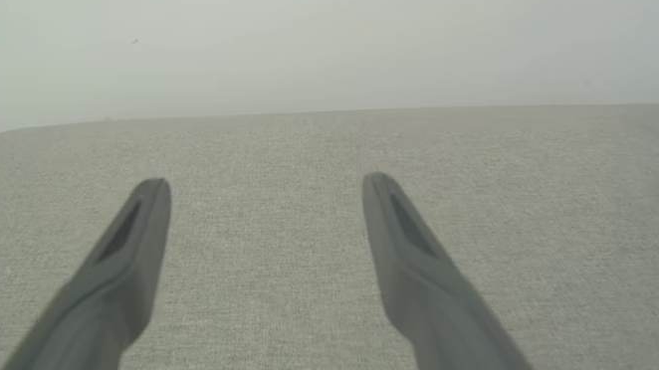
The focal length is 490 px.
The distance from the camera to the surface at <79, 56> is 64.5 cm.
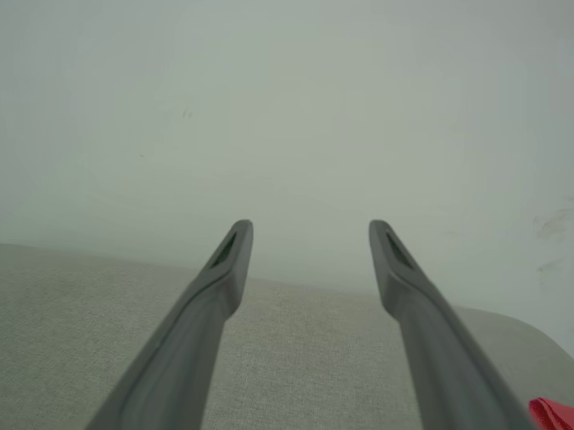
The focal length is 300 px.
The distance from the camera to the surface at <97, 337> is 33.4 cm.
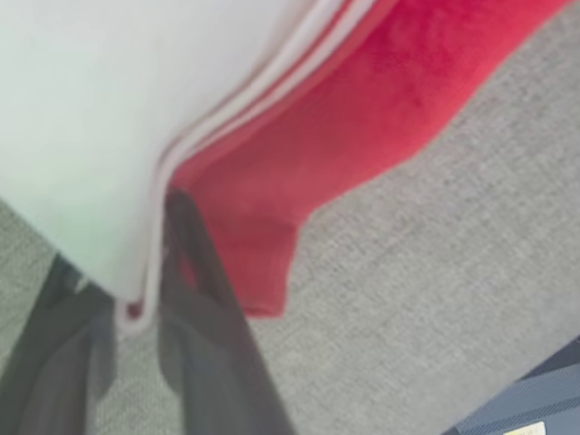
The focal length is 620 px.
The distance from the camera to the surface at <462, 149> is 12.3 cm.
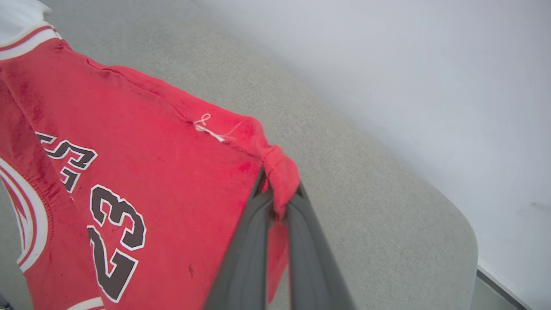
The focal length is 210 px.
The distance from the camera to the surface at <416, 14> is 34.3 cm.
